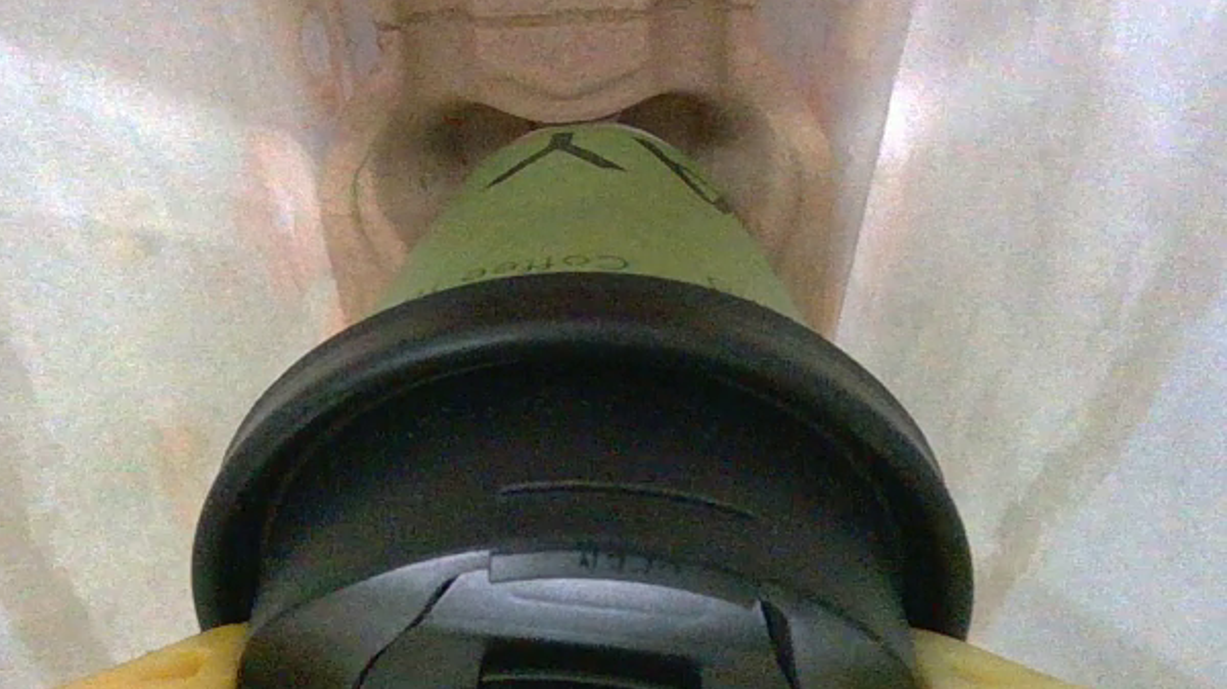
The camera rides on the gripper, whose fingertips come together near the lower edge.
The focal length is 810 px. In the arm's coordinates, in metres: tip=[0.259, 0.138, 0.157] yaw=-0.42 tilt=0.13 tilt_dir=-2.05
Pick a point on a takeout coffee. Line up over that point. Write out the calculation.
Takeout coffee: at (583, 575)
Spot straight below the gripper: (580, 678)
Offset right in the picture: about 0.001 m
Offset up in the picture: about 0.033 m
Picture right, in the arm's axes = (cos(yaw), sin(yaw)) = (cos(-0.42), sin(-0.42)) = (0.913, -0.408)
Picture up, in the arm's axes = (-sin(yaw), cos(yaw)) = (0.408, 0.913)
Move = offset right * picture right + offset up * picture up = 0.001 * (0.913, -0.408) + 0.033 * (0.408, 0.913) = (0.014, 0.030) m
Target = tip + move = (0.259, 0.138) + (0.014, 0.030) = (0.273, 0.168) m
Length of the move = sqrt(0.014^2 + 0.030^2) = 0.033 m
Lined up already (within 0.02 m)? 0.033 >= 0.02, so no
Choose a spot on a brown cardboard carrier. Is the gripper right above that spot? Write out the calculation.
Brown cardboard carrier: at (532, 23)
Spot straight below the gripper: (580, 678)
Offset right in the picture: about -0.009 m
Offset up in the picture: about 0.053 m
Picture right, in the arm's axes = (cos(yaw), sin(yaw)) = (cos(-0.42), sin(-0.42)) = (0.913, -0.408)
Picture up, in the arm's axes = (-sin(yaw), cos(yaw)) = (0.408, 0.913)
Move = offset right * picture right + offset up * picture up = -0.009 * (0.913, -0.408) + 0.053 * (0.408, 0.913) = (0.013, 0.052) m
Target = tip + move = (0.259, 0.138) + (0.013, 0.052) = (0.272, 0.190) m
Length of the move = sqrt(0.013^2 + 0.052^2) = 0.054 m
Lined up (within 0.02 m)? 0.054 >= 0.02, so no
